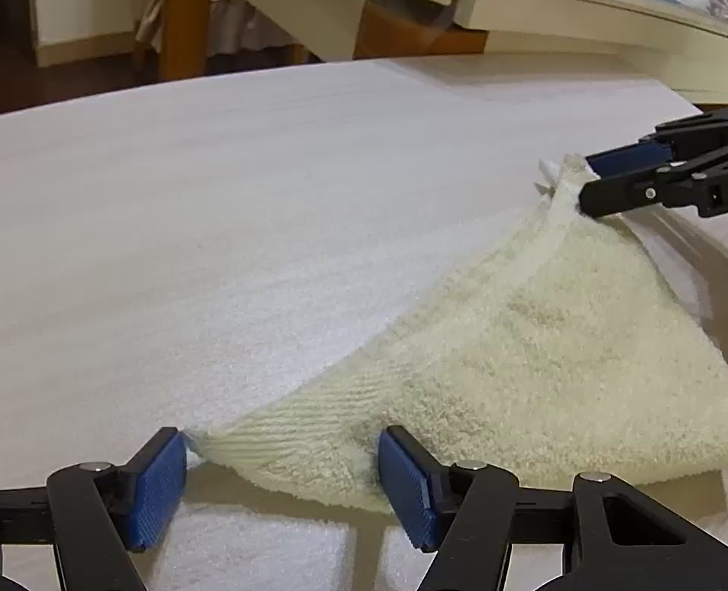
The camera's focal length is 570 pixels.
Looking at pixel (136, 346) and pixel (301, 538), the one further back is pixel (136, 346).
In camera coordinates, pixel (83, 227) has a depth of 22.6 cm.
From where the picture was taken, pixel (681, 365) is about 22.3 cm away.
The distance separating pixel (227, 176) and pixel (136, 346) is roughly 11.1 cm.
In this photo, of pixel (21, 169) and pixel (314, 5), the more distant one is pixel (314, 5).
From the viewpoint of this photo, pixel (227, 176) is 26.9 cm away.
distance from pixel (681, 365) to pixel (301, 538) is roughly 17.6 cm
